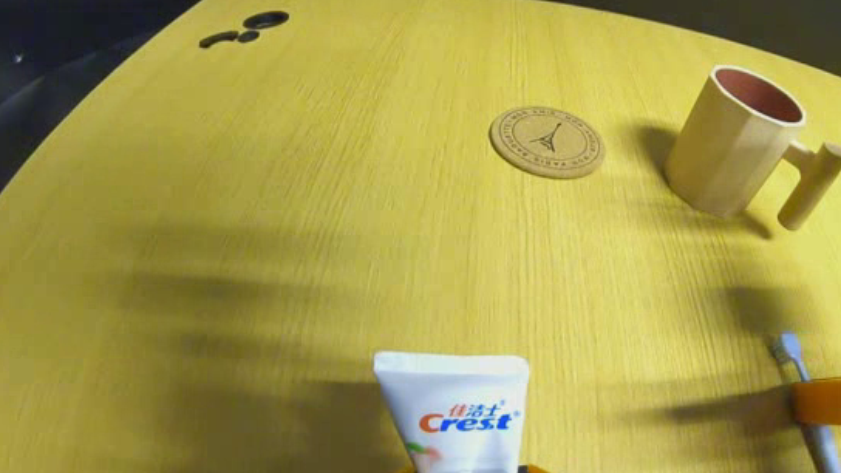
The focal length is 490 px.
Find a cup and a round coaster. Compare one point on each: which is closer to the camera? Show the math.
Cup: pixel (744, 125), depth ≈ 27.5 cm
Round coaster: pixel (544, 141), depth ≈ 37.1 cm
Comparison: 27.5 < 37.1
Closer: cup
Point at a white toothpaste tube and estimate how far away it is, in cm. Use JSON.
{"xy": [455, 396], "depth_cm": 11.2}
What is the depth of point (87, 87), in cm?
49.3
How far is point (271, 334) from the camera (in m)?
0.243
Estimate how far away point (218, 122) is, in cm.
34.9
